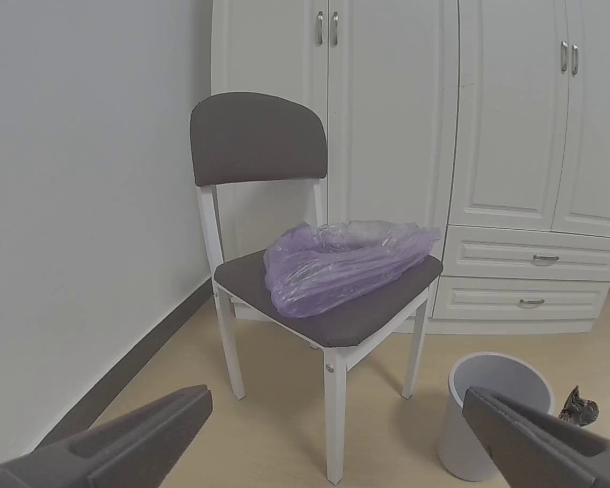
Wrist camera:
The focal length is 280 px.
Q: Guess how far the spot at (210, 192) is from the lens. Answer in centimeters.
A: 57.9 cm
Q: I'm trying to tell which is farther from the camera, the spot at (420, 137) or the spot at (249, 474).
A: the spot at (420, 137)
Q: What's the camera's distance to the spot at (100, 369)? Answer in centimeters.
A: 69.1 cm
Q: How far does the spot at (287, 288) lie from the point of view of this shot? Answer in centimeters.
A: 36.9 cm
Q: For this image, is the spot at (275, 356) less than 190 cm away from the camera? Answer yes or no.
A: yes
